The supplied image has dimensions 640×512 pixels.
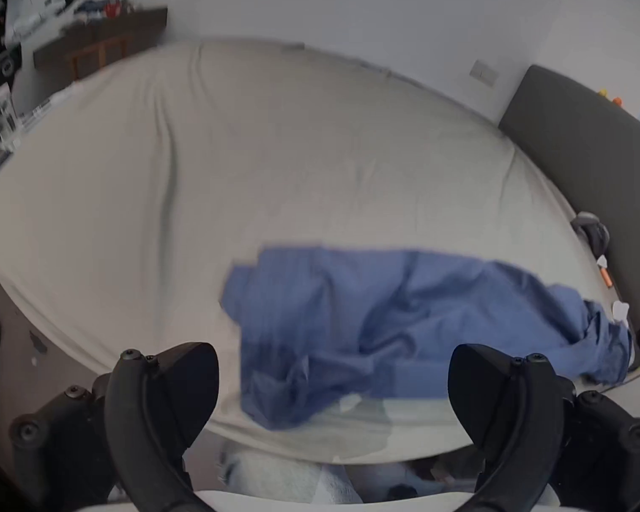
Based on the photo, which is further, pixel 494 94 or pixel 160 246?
pixel 494 94

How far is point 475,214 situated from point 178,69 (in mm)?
896

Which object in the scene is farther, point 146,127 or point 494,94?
point 494,94

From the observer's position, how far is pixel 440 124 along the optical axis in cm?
62.7

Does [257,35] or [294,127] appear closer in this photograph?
[294,127]

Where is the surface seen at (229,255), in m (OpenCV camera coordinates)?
(-0.088, 0.001, 0.224)

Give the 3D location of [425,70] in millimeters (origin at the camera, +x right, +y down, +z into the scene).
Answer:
(581, -1026, 979)

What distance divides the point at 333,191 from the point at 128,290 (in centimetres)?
26.5

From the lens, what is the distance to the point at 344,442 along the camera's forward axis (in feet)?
0.507

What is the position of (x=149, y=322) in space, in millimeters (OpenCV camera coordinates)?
(-148, 61, 173)

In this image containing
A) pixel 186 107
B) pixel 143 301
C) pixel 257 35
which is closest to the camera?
pixel 143 301

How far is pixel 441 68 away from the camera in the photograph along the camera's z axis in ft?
3.105

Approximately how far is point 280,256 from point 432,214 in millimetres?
239

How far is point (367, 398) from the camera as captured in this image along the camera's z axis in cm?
17.8

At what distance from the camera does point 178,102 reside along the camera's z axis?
37.5cm

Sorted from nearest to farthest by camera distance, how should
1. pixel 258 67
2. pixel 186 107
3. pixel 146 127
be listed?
pixel 146 127 < pixel 186 107 < pixel 258 67

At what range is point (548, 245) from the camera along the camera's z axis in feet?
1.234

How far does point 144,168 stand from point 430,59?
56.41 inches

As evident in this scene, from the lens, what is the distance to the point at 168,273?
19.9 cm

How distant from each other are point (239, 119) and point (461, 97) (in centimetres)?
137.5

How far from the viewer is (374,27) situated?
2.766 ft

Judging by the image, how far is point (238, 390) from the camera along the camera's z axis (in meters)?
0.162

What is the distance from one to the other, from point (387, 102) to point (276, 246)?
2.161ft
